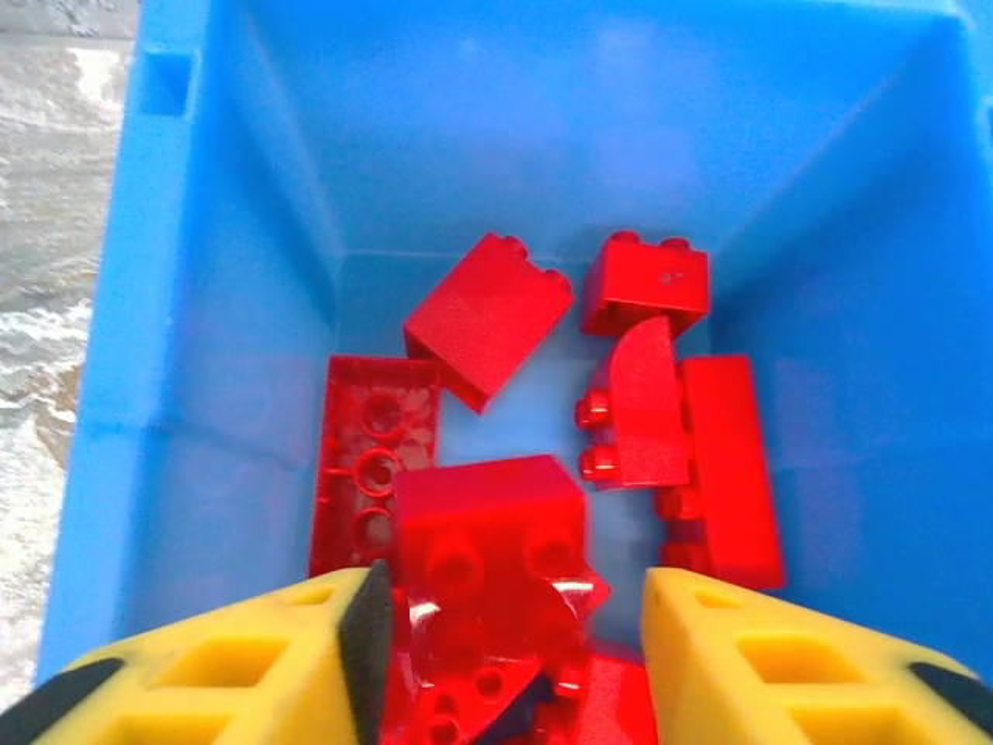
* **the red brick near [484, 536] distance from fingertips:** 2 centimetres
